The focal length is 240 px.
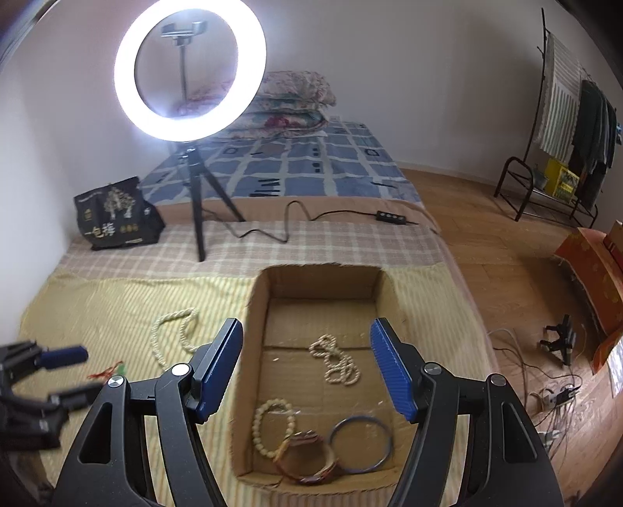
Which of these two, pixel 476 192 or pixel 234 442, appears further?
pixel 476 192

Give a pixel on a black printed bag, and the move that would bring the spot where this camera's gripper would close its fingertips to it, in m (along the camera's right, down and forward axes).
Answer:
(117, 212), offset (-0.418, -0.139, 0.269)

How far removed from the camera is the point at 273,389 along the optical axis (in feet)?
0.823

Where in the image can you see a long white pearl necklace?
(171, 335)

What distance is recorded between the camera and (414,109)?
1246mm

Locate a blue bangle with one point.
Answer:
(360, 442)

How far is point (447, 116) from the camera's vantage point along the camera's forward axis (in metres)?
1.237

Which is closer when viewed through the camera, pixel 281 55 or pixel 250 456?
pixel 250 456

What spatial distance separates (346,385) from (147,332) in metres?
0.298

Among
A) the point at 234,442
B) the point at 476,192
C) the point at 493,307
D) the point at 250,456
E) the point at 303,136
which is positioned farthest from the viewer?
the point at 476,192

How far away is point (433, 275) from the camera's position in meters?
0.375

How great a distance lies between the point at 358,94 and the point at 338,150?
701mm

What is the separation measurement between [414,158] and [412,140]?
0.458 ft

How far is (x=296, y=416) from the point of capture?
22.6 cm

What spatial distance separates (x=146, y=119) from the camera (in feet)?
0.918

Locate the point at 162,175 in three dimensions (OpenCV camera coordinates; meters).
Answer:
(-0.568, -0.329, 0.780)

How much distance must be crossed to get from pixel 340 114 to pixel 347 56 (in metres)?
0.412

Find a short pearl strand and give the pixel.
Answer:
(337, 360)

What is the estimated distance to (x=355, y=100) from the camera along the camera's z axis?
1255 mm

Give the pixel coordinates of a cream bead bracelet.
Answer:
(272, 429)

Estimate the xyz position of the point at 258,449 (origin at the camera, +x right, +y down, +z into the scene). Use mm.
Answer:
(-51, 202, 192)

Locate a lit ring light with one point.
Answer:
(190, 70)

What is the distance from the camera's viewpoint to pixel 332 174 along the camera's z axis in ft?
2.326
